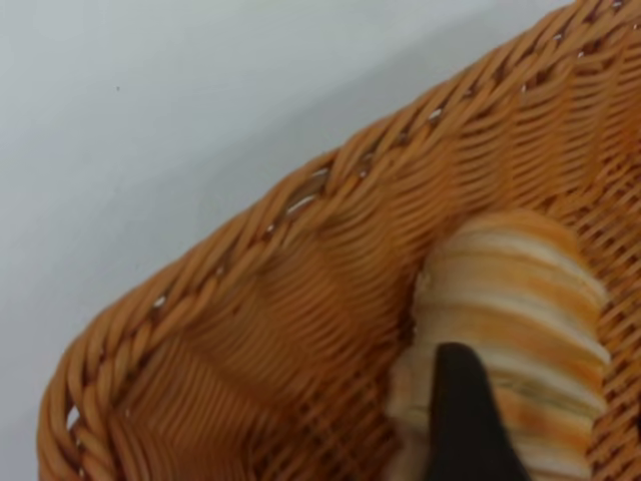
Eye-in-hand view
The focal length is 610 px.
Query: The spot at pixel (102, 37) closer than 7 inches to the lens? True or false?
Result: False.
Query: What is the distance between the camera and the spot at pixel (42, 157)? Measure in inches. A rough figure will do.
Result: 9
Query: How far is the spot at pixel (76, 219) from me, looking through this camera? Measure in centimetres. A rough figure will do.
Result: 21
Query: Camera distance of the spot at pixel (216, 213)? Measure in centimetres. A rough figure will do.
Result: 22
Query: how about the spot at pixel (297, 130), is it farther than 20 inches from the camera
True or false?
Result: False.
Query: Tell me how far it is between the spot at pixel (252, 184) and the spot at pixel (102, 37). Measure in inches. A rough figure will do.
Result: 4
